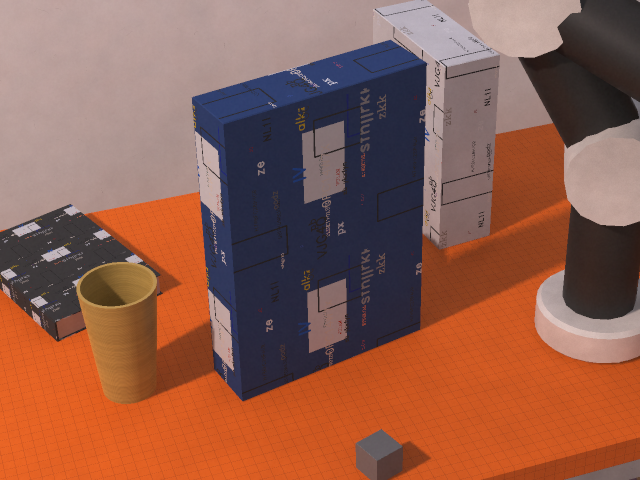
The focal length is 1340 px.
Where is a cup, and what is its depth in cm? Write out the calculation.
Pixel: (122, 328)
Edge pixels: (116, 262), (116, 402)
Size in pixels = 402 - 262 = 140 px
Actual size: about 12.4 cm
Depth = focal length * actual size / size in pixels = 1340 * 12.4 / 140 = 118.7 cm
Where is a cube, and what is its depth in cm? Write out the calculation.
Pixel: (379, 456)
Edge pixels: (356, 454), (402, 454)
Size in pixels = 402 - 356 = 46 px
Actual size: about 3.8 cm
Depth = focal length * actual size / size in pixels = 1340 * 3.8 / 46 = 110.7 cm
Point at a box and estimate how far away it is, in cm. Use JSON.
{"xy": [450, 118], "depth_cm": 129.6}
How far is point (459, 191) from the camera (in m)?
1.348
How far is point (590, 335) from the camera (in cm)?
120.0
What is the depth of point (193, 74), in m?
1.572
